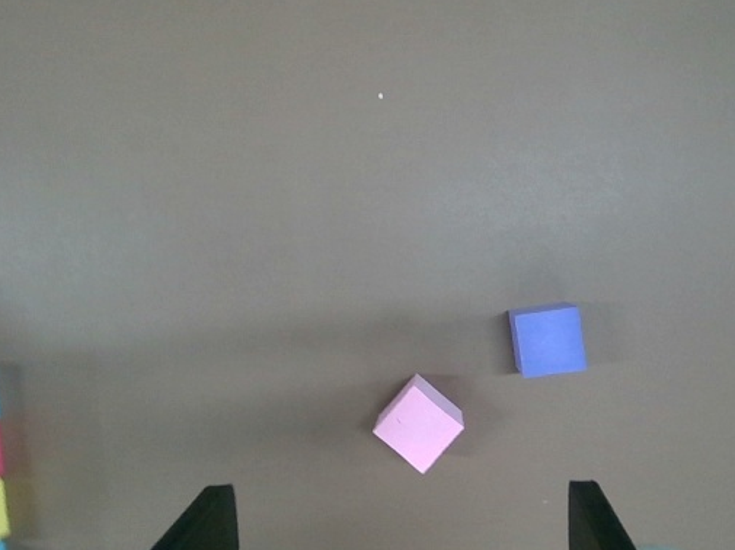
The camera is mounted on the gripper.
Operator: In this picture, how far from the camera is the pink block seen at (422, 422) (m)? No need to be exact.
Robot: 0.53
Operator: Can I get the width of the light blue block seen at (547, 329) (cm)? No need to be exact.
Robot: 6
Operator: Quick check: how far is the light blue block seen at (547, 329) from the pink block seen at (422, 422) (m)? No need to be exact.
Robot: 0.14
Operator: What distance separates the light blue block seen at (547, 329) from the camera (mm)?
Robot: 517
